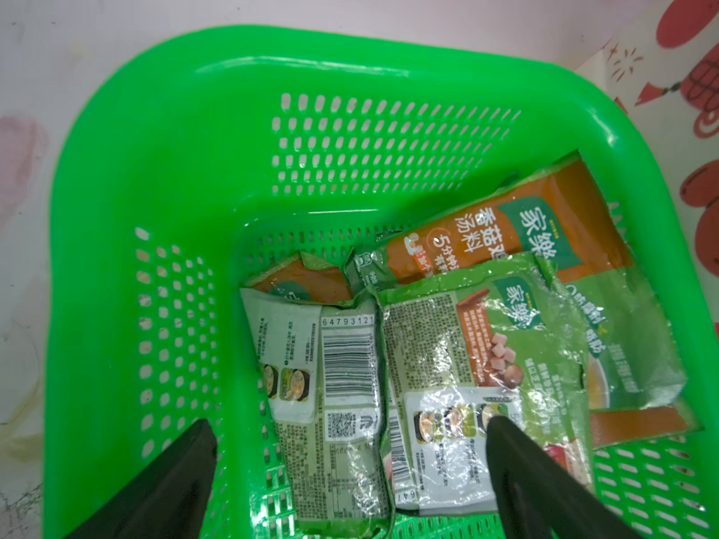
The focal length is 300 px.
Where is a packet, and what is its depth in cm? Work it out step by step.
Location: (316, 350)
Edge pixels: (271, 415), (379, 407)
Apparent size = √((379 − 271)² + (415 − 407)²) = 108 px
True size ≈ 5.8 cm
Distance from the camera = focal length × true size / apparent size = 300 × 5.8 / 108 = 16.1 cm
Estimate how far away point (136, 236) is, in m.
0.100
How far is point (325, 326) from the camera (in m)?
0.163
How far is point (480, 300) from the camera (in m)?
0.169
